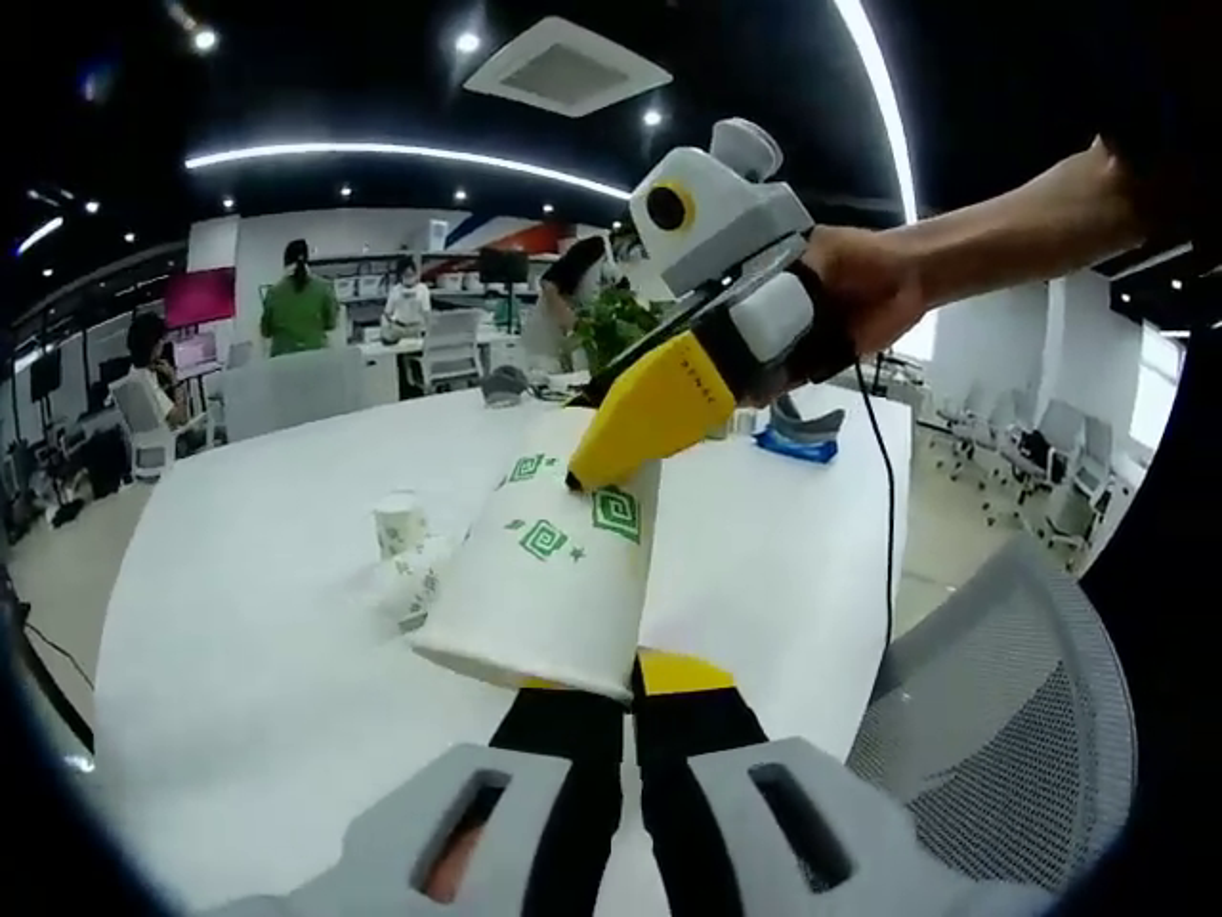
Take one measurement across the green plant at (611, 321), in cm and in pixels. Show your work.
Actual size ≈ 16.3 cm
Edges: (580, 346), (639, 300)
Size in the image = √((639 − 580)² + (346 − 300)²) = 75 px
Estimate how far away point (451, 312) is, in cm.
268.0
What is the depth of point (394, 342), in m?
2.90
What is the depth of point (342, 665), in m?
0.24
